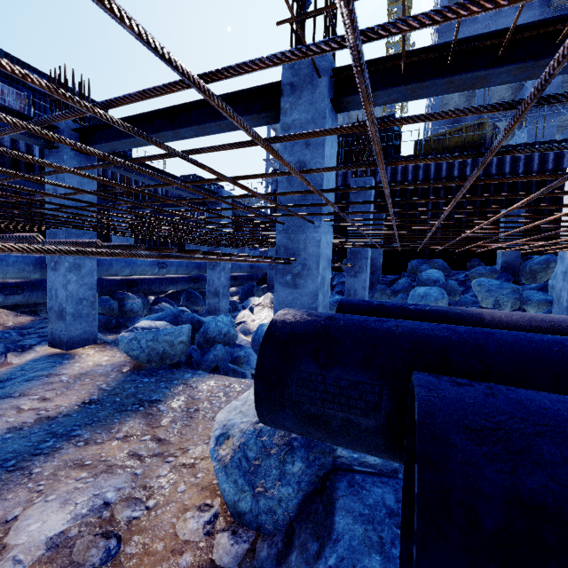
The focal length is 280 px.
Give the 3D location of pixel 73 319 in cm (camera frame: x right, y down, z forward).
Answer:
(-417, 69, 562)

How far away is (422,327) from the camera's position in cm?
135

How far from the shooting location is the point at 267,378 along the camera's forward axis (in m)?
1.39

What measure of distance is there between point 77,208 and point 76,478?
2.58 meters

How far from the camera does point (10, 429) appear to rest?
2936 mm

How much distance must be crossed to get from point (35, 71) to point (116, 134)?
1906 cm

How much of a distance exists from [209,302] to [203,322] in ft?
12.5

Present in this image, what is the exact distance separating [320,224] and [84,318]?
17.4 feet

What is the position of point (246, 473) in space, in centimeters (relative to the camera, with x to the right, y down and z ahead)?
(-26, 128, 192)

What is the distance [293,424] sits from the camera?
1.39 m

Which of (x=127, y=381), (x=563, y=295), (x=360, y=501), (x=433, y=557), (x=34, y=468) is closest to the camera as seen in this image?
(x=433, y=557)

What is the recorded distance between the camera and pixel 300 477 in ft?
5.86

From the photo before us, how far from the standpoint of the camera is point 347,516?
5.16ft

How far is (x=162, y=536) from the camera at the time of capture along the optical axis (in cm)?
184

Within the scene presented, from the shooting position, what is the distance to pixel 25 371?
4.60 meters

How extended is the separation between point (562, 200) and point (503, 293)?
7.34 metres

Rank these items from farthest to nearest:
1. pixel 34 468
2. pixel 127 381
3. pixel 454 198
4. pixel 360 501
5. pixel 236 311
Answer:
1. pixel 236 311
2. pixel 127 381
3. pixel 34 468
4. pixel 454 198
5. pixel 360 501

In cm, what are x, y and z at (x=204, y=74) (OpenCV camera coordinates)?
(-24, -64, 86)

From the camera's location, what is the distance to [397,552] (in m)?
1.38

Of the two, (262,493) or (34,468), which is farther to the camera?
(34,468)

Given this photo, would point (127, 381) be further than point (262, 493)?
Yes

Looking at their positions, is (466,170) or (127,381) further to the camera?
(466,170)

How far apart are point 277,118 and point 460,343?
12.6 feet
